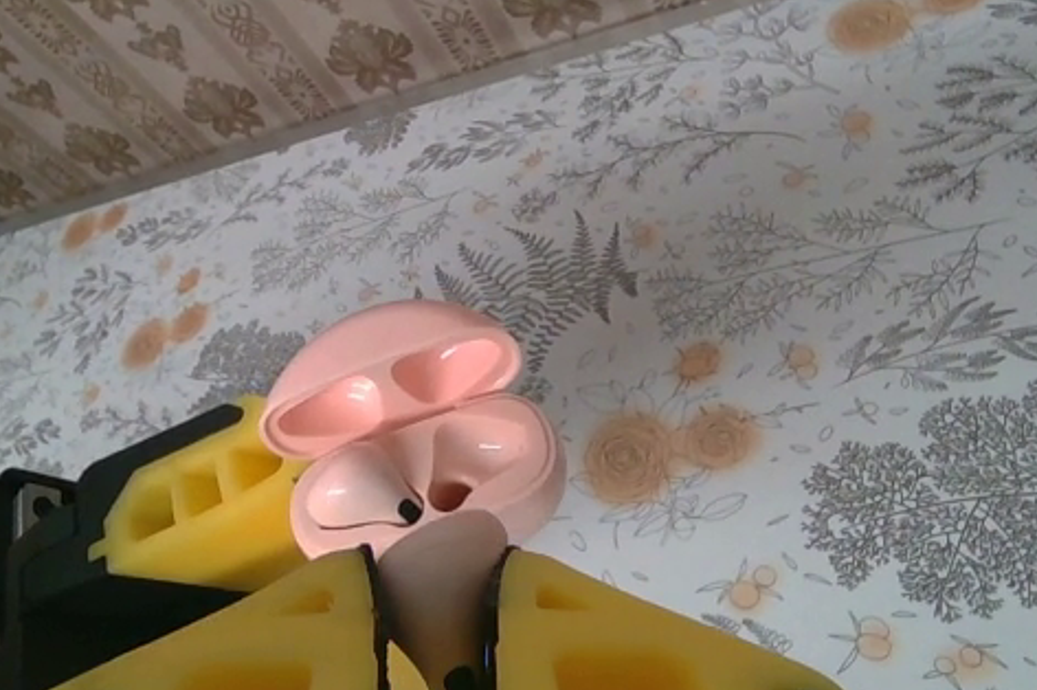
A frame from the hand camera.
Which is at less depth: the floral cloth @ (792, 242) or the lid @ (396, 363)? The nearer one is the lid.
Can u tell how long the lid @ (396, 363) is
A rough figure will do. Looks like 4 centimeters.
